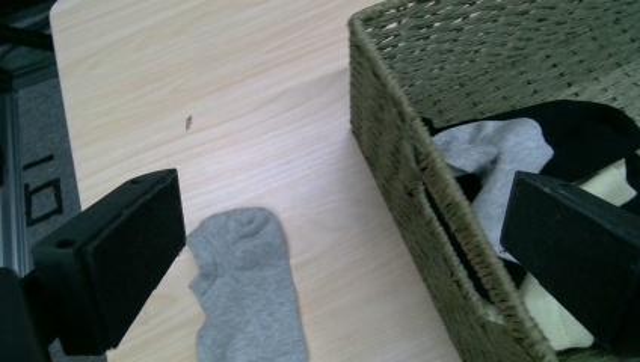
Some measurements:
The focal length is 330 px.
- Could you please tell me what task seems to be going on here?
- Sorting or tidying socks
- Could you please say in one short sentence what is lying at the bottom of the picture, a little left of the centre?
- It is a grey sock.
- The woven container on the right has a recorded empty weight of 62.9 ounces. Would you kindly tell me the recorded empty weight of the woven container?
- 62.9 ounces
- Which is the closer of the two, the grey sock at (246, 290) or the spot at (62, 156)?
- The grey sock at (246, 290)
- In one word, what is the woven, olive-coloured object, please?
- Basket
